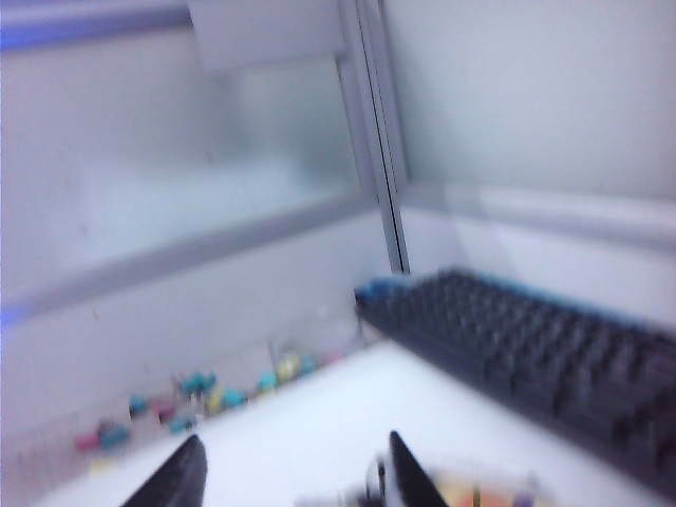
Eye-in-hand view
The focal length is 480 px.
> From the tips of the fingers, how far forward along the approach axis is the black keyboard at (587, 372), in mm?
Looks like 173 millimeters.
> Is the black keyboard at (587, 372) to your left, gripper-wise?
No.
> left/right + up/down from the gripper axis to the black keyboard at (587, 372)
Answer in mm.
Move the gripper 167 millimeters right and 154 millimeters down.
